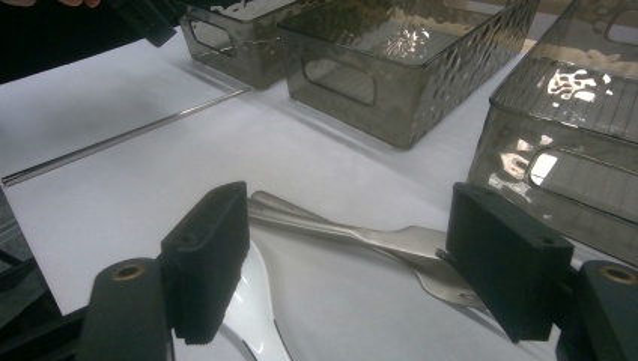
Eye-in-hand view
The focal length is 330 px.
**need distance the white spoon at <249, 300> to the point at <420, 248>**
4.3 inches

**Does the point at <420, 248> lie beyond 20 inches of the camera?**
no

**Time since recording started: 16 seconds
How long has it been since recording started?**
16 seconds

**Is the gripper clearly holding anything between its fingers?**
No, its fingers are apart and it doesn't appear to be gripping anything.

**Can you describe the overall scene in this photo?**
A pair of dark gripper fingers reaches over a white surface with metal cutlery and a white spoon-like utensil on it. Three translucent grey bins with a rippled texture stand toward the back and right. A thin metallic rod lies on the left side, and part of another dark device is visible at the top left.

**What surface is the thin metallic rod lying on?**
A white tabletop or sheet

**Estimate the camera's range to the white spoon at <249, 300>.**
7.7 inches

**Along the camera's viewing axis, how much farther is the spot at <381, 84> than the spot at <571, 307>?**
7.4 inches

